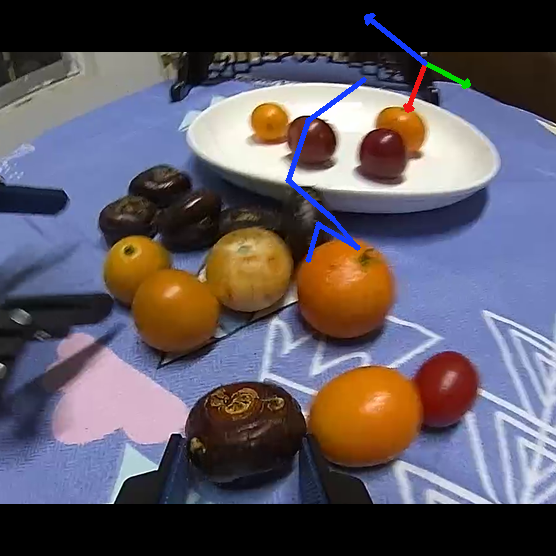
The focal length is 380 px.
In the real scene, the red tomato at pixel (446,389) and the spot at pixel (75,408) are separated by 15.4 centimeters, point to point.
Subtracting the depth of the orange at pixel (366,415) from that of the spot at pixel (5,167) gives 27.5 centimeters.
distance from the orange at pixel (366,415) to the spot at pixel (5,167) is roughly 50.4 centimeters
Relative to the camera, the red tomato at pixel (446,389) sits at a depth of 12.5 centimeters.
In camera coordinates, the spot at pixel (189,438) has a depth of 11.2 centimeters.
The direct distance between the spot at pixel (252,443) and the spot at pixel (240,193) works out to 20.4 centimeters.
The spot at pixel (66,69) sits 115.0 centimeters from the camera.
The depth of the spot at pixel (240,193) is 27.6 centimeters.
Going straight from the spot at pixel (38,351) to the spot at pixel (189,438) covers 11.4 centimeters.
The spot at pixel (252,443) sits 10.7 centimeters from the camera.
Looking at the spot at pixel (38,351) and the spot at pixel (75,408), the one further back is the spot at pixel (38,351).
